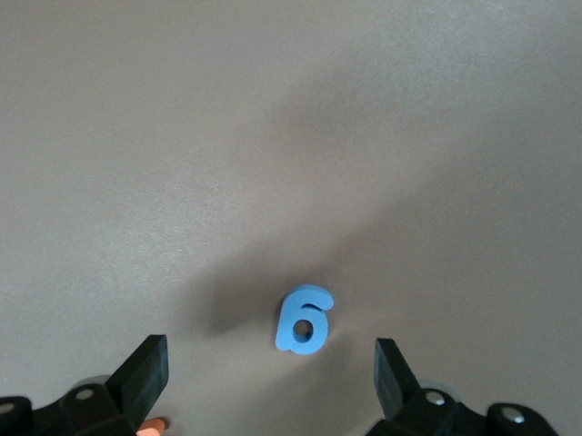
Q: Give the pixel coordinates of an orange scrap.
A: 154,423
